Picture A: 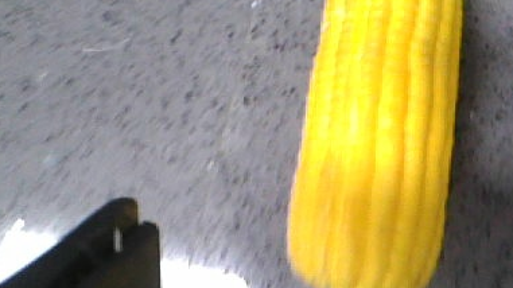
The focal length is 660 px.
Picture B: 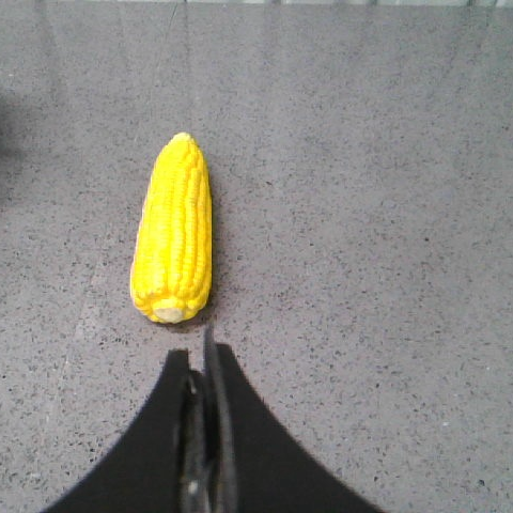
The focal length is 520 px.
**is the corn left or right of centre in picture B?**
left

